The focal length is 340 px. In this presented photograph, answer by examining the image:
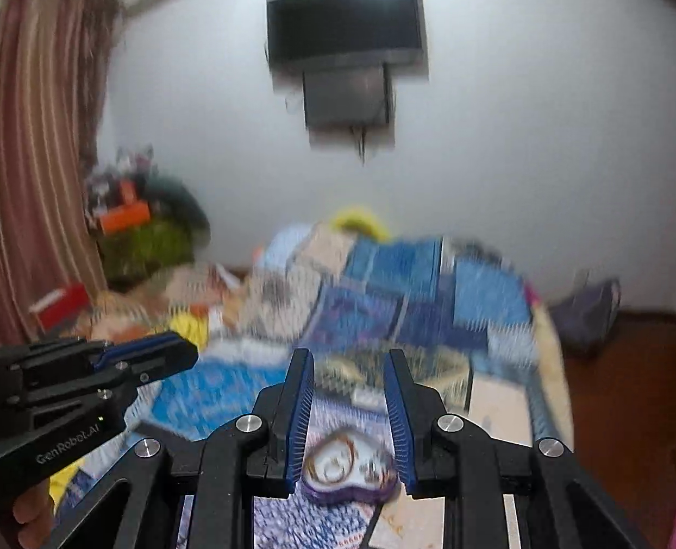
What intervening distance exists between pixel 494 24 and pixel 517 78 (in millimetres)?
283

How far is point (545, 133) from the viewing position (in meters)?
1.226

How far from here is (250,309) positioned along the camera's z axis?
0.805 m

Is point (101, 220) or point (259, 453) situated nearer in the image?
point (259, 453)

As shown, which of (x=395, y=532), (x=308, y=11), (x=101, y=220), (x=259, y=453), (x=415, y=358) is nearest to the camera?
(x=259, y=453)

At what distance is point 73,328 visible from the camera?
886 millimetres

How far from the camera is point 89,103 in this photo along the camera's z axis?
1.570m

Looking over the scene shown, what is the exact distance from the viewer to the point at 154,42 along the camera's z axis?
1.516 m

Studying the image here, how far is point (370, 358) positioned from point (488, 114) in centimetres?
130.7

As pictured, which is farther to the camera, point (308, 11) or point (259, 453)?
point (308, 11)

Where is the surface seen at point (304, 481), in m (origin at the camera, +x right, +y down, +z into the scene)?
(-0.035, 0.208, 0.290)

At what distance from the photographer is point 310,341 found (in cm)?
69.6

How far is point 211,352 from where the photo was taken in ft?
2.393

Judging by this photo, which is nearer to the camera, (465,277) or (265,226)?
(465,277)

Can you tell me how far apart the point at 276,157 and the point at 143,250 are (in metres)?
0.852

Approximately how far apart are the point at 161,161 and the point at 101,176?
1.326ft

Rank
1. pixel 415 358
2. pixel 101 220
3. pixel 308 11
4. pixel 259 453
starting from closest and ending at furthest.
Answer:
pixel 259 453 → pixel 415 358 → pixel 308 11 → pixel 101 220

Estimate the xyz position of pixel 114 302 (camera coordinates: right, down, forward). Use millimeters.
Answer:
(-835, 101, 1050)

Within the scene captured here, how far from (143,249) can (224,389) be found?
1.417 metres

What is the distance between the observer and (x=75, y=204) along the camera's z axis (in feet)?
4.924

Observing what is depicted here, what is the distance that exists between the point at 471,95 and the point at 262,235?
1.308 metres

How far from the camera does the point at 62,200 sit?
4.682ft

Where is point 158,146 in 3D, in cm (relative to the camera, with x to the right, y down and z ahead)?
(-113.7, -80.8, 179.7)
